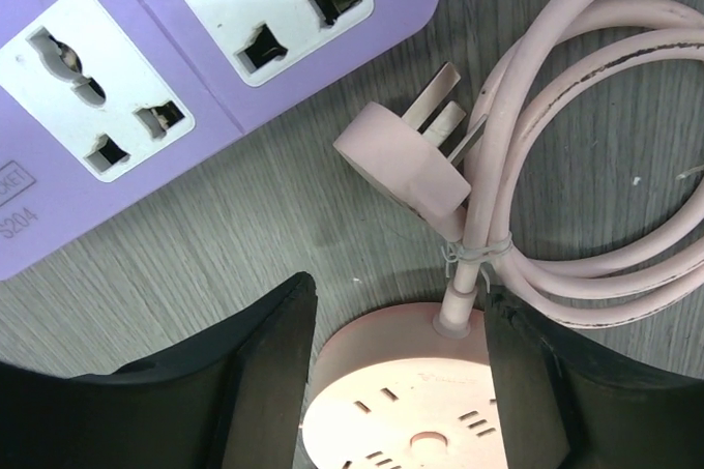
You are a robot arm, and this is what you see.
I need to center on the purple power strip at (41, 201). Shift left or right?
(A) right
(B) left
B

